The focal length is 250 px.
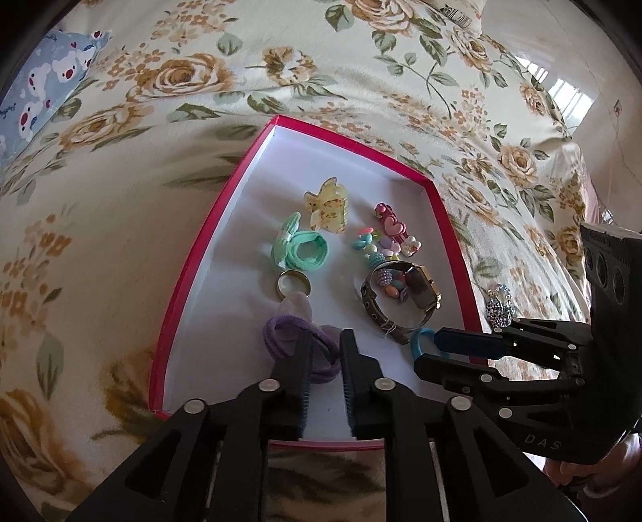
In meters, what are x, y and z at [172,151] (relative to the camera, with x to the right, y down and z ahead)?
(-0.161, -0.130, 0.199)

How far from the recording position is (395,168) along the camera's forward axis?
10.94 inches

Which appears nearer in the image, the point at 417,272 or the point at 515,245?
the point at 417,272

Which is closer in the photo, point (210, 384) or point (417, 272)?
point (210, 384)

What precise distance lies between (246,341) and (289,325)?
0.087 feet

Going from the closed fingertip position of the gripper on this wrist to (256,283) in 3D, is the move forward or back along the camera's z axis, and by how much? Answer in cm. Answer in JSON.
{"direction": "forward", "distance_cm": 2.2}

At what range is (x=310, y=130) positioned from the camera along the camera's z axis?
0.245 meters

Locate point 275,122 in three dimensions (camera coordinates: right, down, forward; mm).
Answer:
(-55, -169, 233)

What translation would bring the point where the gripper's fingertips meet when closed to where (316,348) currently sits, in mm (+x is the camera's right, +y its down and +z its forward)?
(-5, 5, 0)

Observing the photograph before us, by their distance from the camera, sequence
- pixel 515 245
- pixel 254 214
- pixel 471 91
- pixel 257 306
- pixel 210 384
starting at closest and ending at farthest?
pixel 210 384
pixel 257 306
pixel 254 214
pixel 515 245
pixel 471 91

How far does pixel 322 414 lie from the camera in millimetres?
125

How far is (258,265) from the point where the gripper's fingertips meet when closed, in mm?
67

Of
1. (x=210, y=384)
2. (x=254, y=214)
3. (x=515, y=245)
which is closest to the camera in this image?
(x=210, y=384)

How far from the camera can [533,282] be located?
11.83 inches

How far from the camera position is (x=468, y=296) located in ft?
0.636

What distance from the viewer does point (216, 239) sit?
15.3 cm

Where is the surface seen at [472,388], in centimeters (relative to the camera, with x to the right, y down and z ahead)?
(7.9, 6.1, 10.5)

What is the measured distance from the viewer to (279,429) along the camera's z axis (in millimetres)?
65

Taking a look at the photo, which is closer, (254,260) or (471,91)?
(254,260)

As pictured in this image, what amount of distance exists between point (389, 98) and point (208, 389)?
21.83 inches

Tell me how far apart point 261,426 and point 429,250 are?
0.227 metres

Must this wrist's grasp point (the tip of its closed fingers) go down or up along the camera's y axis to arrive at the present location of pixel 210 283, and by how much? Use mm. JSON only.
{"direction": "up", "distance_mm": 30}

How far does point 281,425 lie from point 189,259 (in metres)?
0.092

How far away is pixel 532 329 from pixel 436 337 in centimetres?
8.1

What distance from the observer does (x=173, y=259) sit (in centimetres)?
14.3

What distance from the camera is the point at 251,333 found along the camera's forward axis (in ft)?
0.442

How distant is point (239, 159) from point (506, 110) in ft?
2.321
